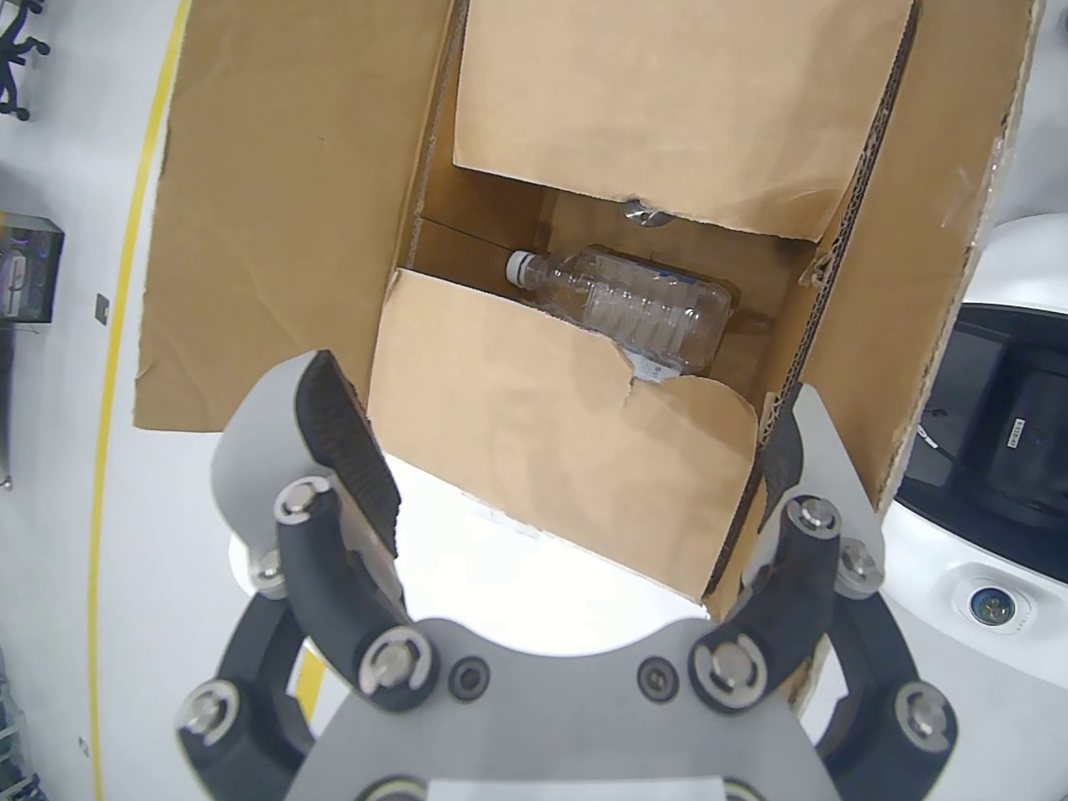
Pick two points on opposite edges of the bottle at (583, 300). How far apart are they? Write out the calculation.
Actual size: about 18.9 cm
Opposite edges: (507, 276), (718, 343)
Size in pixels = sqrt((718 - 507)^2 + (343 - 276)^2) = 221 px
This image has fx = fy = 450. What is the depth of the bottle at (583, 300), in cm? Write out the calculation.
Distance = focal length * actual size / size in pixels = 450 * 18.9 / 221 = 38.5 cm
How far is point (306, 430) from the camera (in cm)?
9.1
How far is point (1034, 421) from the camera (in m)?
0.54
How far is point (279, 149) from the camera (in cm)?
23.7
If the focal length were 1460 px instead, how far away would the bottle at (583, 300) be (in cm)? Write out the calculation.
Distance = focal length * actual size / size in pixels = 1460 * 18.9 / 221 = 124.9 cm
